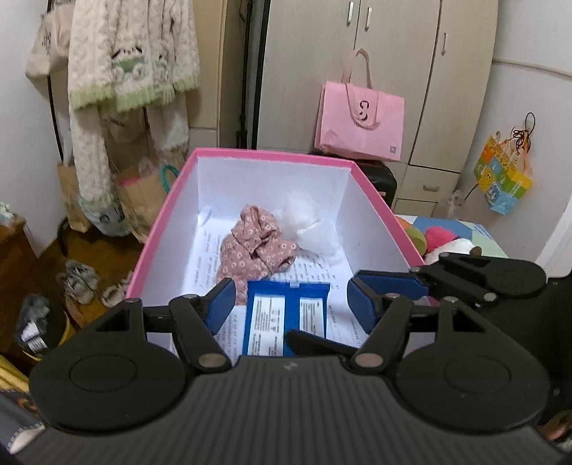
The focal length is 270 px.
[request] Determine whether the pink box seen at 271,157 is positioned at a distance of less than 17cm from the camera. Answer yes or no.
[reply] no
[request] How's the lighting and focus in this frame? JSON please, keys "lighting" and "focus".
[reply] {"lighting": "bright indoor light", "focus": "mostly sharp"}
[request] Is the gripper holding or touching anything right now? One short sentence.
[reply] The gripper's fingers are around or right next to a blue packet with white edges, but I can't tell for sure whether they have a grip on it.
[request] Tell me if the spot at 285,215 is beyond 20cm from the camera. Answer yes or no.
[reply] yes
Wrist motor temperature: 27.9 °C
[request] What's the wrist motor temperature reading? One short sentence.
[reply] The wrist motor temperature reads 27.9 °C.
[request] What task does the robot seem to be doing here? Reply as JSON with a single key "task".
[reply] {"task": "picking up or placing a blue packet in a pink-rimmed white box"}
